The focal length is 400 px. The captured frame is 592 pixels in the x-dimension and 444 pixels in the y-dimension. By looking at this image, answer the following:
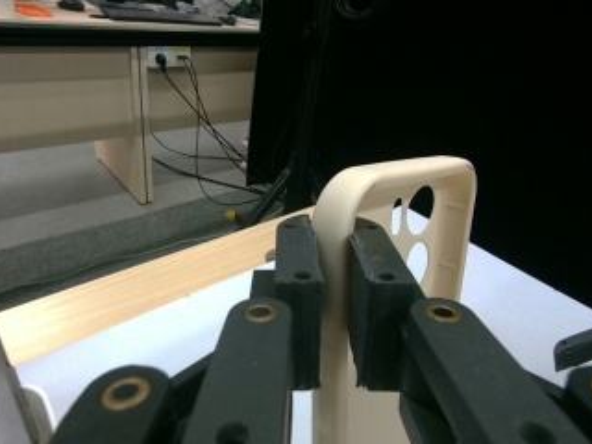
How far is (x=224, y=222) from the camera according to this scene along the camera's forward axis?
1.737 m

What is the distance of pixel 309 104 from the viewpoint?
144.3cm

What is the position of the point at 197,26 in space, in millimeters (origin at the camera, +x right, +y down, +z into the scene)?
(-323, -638, 1304)

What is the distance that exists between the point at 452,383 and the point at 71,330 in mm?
431

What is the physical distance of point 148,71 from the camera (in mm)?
1492

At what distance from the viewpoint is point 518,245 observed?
105.9 cm

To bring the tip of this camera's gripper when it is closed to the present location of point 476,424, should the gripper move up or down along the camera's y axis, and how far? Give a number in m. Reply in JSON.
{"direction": "down", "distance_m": 0.017}

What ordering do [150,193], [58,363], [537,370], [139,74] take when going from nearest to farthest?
[58,363] → [537,370] → [139,74] → [150,193]

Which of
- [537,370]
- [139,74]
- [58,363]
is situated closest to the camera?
[58,363]

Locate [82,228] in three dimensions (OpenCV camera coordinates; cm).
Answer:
(-84.6, 2.5, 157.9)

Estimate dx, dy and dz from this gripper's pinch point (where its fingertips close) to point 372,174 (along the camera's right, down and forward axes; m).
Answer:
(0.013, -0.021, 0.002)

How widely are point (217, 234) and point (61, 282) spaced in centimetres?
58.5

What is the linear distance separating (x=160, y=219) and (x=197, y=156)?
0.604 meters

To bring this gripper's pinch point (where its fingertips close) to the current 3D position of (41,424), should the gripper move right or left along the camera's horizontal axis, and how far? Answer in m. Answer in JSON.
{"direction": "left", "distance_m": 0.146}

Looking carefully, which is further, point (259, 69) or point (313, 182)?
point (313, 182)

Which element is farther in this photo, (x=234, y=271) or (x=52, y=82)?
(x=52, y=82)

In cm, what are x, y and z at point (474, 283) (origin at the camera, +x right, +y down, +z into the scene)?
(22.7, 7.9, 51.0)

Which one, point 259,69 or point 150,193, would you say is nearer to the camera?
point 259,69

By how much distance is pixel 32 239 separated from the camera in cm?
148.5

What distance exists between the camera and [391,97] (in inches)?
49.08

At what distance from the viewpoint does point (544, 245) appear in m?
1.007

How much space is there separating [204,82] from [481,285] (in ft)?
4.732

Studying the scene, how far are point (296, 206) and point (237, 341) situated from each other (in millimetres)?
1586

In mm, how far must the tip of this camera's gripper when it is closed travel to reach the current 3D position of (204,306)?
337

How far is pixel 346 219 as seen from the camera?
10.2cm

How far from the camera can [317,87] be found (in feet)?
4.598

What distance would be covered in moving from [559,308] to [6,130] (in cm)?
158.0
